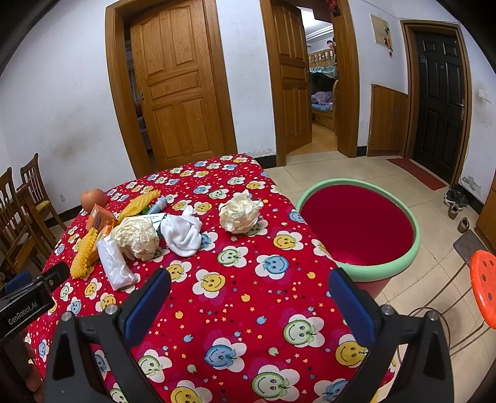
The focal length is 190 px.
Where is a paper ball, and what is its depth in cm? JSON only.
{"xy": [240, 212], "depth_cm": 24.1}
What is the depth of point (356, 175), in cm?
152.2
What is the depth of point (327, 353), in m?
0.122
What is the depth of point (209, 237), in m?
0.260
